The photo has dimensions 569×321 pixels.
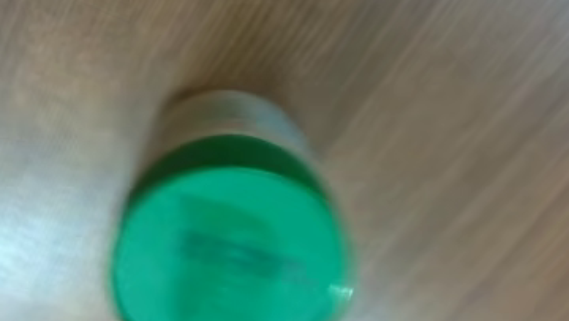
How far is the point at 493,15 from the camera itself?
21.0 centimetres

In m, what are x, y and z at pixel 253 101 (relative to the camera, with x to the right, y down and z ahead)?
(-0.012, -0.022, 0.194)

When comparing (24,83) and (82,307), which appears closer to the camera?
(24,83)

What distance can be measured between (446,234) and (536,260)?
0.160 ft

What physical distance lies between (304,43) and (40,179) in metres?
0.122

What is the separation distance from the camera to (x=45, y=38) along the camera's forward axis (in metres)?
0.185

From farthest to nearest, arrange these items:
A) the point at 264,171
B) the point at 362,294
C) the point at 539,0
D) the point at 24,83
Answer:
the point at 362,294
the point at 539,0
the point at 24,83
the point at 264,171

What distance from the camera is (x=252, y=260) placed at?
0.430ft

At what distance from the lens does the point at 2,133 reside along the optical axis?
0.195 m

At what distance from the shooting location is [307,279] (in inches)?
5.28

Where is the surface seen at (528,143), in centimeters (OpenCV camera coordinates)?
(10.4, -0.7, 23.3)

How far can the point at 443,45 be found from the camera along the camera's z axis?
0.692ft

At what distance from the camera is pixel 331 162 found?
0.222 m

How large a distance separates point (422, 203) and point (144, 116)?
0.418 ft

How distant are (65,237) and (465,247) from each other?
0.598 feet

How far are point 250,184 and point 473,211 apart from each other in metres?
0.148

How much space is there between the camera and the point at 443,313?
0.261 metres

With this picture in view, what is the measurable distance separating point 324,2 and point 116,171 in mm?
107

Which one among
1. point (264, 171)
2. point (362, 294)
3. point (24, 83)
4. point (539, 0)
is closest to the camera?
point (264, 171)

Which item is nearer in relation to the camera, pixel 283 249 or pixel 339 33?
pixel 283 249

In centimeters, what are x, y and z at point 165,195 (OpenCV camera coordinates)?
(-3.0, 0.9, 12.6)

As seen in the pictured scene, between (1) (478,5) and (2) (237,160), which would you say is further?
(1) (478,5)

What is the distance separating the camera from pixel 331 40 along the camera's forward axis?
0.203 metres
